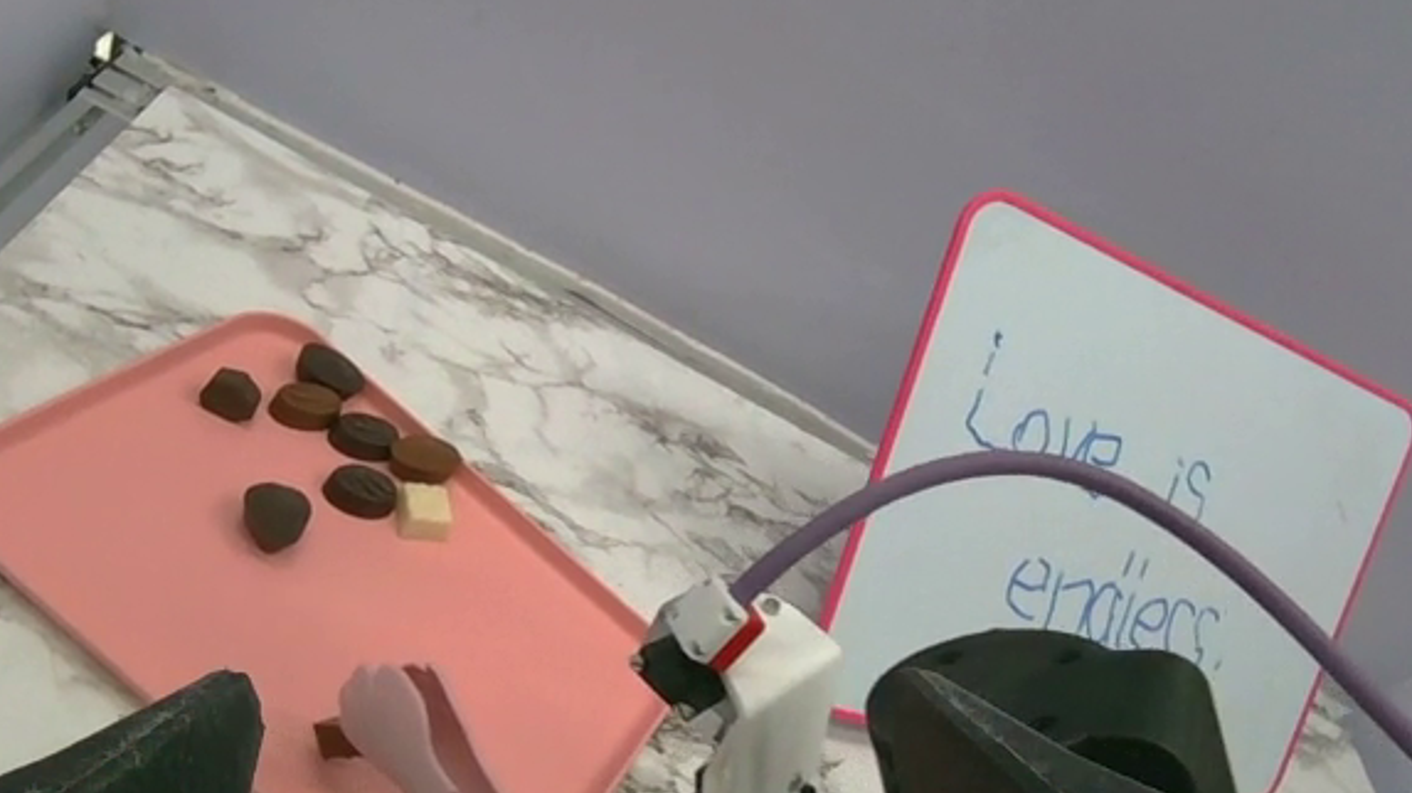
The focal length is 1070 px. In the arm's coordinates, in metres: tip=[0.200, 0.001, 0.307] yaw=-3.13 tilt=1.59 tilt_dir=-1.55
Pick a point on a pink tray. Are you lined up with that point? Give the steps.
Pink tray: at (94, 486)
Where the gripper would land if it went straight down: below the image
Gap right in the image: about -0.096 m
Gap up in the image: about 0.254 m
Image right, in the arm's axes = (cos(yaw), sin(yaw)) = (cos(-3.13), sin(-3.13)) = (-1.000, -0.012)
Image up, in the arm's axes = (-sin(yaw), cos(yaw)) = (0.012, -1.000)
Move = gap right * image right + gap up * image up = -0.096 * (-1.000, -0.012) + 0.254 * (0.012, -1.000) = (0.099, -0.253) m
New position = tip + move = (0.200, 0.001) + (0.099, -0.253) = (0.299, -0.252) m
Distance to move = sqrt(0.099^2 + (-0.253)^2) = 0.272 m
Lined up (within 0.02 m)? 0.272 >= 0.02, so no
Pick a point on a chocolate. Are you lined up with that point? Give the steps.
Chocolate: at (356, 486)
Where the gripper would land if it went straight down: below the image
Gap right in the image: about 0.012 m
Gap up in the image: about 0.294 m
Image right, in the arm's axes = (cos(yaw), sin(yaw)) = (cos(-3.13), sin(-3.13)) = (-1.000, -0.012)
Image up, in the arm's axes = (-sin(yaw), cos(yaw)) = (0.012, -1.000)
Move = gap right * image right + gap up * image up = 0.012 * (-1.000, -0.012) + 0.294 * (0.012, -1.000) = (-0.008, -0.294) m
New position = tip + move = (0.200, 0.001) + (-0.008, -0.294) = (0.192, -0.293) m
Distance to move = sqrt((-0.008)^2 + (-0.294)^2) = 0.294 m
Lined up (within 0.02 m)? 0.294 >= 0.02, so no
